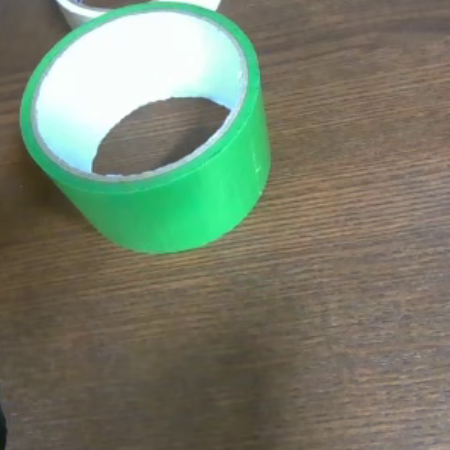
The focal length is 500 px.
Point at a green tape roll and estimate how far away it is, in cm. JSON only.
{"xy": [160, 50], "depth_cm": 21.4}
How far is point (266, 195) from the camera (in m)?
0.209
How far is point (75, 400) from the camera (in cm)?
18.1
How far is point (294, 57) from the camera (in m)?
0.243
